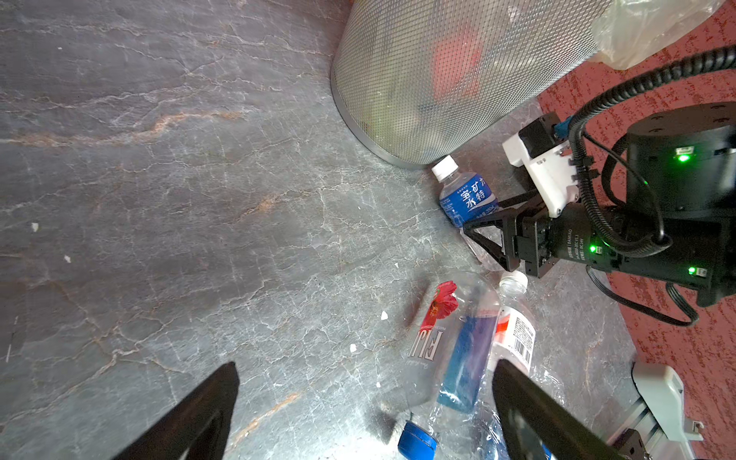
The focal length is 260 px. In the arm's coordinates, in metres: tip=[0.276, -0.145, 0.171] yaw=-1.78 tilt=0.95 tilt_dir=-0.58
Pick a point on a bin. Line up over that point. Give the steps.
Bin: at (438, 79)
Where the gripper would land: (277, 359)
Offset right in the image ≈ 0.100 m
Offset up in the image ≈ 0.234 m
Image right, in the arm's axes = (cos(yaw), sin(yaw)) = (cos(-1.78), sin(-1.78)) = (-0.208, -0.978)
Image up, in the arm's axes = (-sin(yaw), cos(yaw)) = (0.978, -0.208)
Move = offset right · image right + offset up · image up = 0.100 · (-0.208, -0.978) + 0.234 · (0.978, -0.208) = (0.208, -0.146) m
Target = tip + move = (0.276, -0.145) + (0.208, -0.146) = (0.484, -0.291) m
Distance to move = √(0.208² + (-0.146)²) = 0.254 m
Lined up to begin with (within 0.02 m)? 0.254 ≥ 0.02, so no
